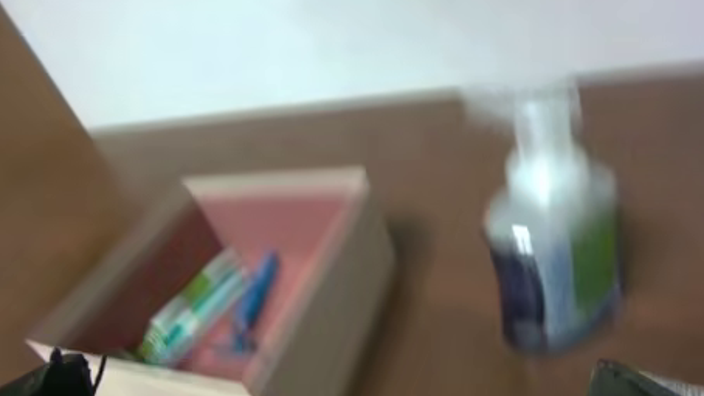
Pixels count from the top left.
Comparing how far point column 377, row 25 and point column 579, row 337 are from the camera, the farther is point column 377, row 25.
The direct distance between point column 22, row 93 and point column 33, row 382 works out to 108.8 centimeters.
A string stretched from point column 278, row 187 to point column 579, row 337 would measure 24.7 centimeters.
The camera is separated from point column 351, row 333 by 34.7 centimeters.
Looking through the camera, point column 3, row 382 is about 45.5 centimeters away.
Relative to the camera, point column 33, row 382 sits at a depth of 7.8 centimeters.
Depth-wise, of point column 22, row 93 and point column 278, row 187, the nearer is point column 278, row 187.
A string stretched from point column 377, row 25 to point column 3, row 382 would measure 57.1 centimeters.
